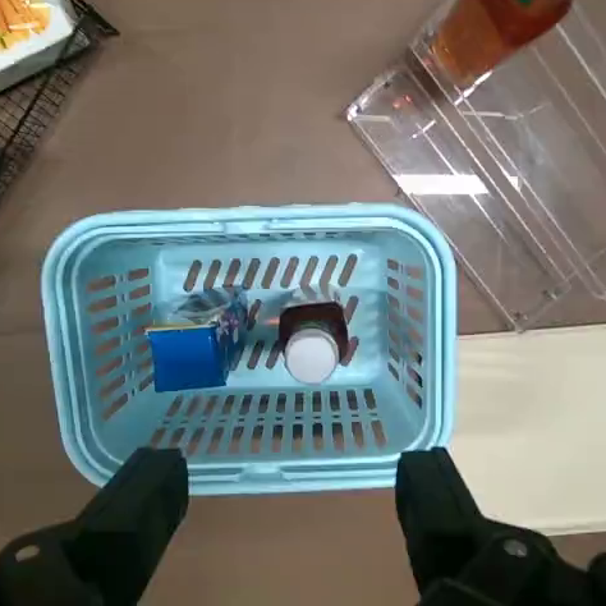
Operator: Tell me the width of the turquoise slotted plastic basket located at (260, 434) in the real world.
Robot: 31.8 centimetres
Operator: the depth at the turquoise slotted plastic basket located at (260, 434)?
Robot: 47.9 centimetres
